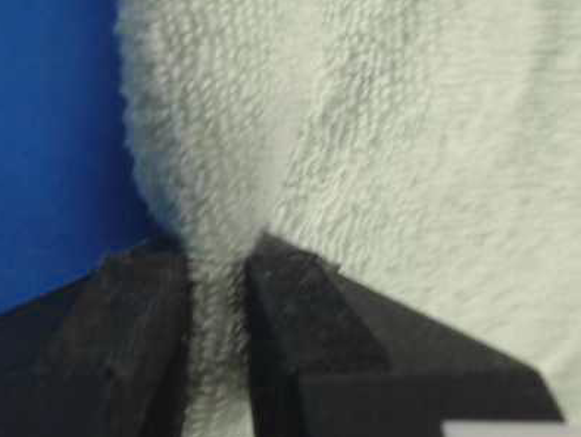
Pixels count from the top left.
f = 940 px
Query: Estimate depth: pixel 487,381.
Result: 9.4 cm.
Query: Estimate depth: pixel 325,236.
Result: 16.0 cm.
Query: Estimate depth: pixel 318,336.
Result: 10.9 cm.
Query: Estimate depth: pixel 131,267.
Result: 12.7 cm.
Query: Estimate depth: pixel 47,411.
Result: 8.9 cm.
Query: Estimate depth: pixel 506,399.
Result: 9.2 cm.
